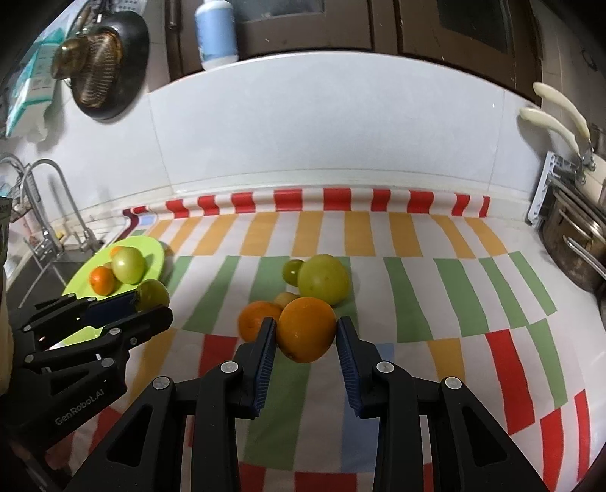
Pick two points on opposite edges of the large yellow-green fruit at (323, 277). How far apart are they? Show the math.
Physical size ≈ 4.9 cm
Edge pixels: (299, 270), (351, 286)
Size in pixels = √((351 - 299)² + (286 - 270)²) = 54 px
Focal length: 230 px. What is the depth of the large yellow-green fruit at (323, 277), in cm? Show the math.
Distance from the camera = focal length × physical size / size in pixels = 230 × 4.9 / 54 = 20.9 cm
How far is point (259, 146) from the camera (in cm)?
32.1
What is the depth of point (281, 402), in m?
0.155
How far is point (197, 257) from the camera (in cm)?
29.5
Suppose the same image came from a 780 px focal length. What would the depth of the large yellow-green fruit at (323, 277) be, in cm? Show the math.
Distance from the camera = focal length × physical size / size in pixels = 780 × 4.9 / 54 = 70.8 cm
